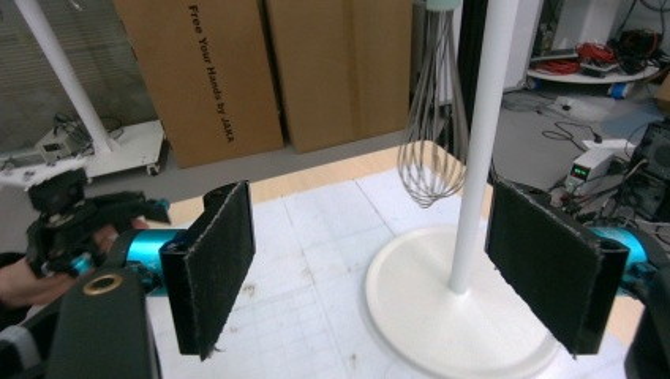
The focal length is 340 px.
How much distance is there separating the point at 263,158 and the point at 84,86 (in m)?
1.392

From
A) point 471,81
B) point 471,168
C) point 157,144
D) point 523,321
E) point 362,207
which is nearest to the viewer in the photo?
point 471,168

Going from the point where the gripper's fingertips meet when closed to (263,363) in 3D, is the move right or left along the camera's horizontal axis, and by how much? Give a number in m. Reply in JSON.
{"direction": "left", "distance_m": 0.080}

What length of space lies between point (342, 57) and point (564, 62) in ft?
5.112

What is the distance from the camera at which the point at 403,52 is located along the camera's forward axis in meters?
1.945

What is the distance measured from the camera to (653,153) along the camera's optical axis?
4.016ft

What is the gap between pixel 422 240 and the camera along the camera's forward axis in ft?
1.458

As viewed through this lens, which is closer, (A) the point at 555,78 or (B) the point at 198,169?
(B) the point at 198,169

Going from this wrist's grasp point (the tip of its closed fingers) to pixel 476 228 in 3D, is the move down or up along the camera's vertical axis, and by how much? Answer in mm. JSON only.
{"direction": "down", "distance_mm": 31}

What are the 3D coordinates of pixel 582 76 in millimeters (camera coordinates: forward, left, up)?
(2180, -1585, 720)

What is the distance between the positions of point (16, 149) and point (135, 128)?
82.4 centimetres

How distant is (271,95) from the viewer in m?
1.949

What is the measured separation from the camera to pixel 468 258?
348 mm

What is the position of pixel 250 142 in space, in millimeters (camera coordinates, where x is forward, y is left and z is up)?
(2064, 505, 276)

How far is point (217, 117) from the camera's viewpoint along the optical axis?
1.927 metres

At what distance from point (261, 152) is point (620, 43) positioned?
2.505 m

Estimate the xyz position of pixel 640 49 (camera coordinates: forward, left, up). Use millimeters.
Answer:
(2237, -2004, 912)

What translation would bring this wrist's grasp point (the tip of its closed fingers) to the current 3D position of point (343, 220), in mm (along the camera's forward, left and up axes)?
(399, -5, -40)

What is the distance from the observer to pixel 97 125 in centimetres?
206.9

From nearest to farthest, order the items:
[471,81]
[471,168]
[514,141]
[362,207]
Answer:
[471,168]
[362,207]
[471,81]
[514,141]

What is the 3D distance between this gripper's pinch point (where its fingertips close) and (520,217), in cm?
4.6

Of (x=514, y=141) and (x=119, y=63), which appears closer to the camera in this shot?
(x=514, y=141)

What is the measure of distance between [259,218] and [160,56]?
1535 mm

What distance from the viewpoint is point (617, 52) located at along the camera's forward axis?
2.193 meters

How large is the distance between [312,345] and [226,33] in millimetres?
1729

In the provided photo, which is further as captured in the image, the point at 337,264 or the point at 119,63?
the point at 119,63

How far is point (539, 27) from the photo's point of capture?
243.3 cm
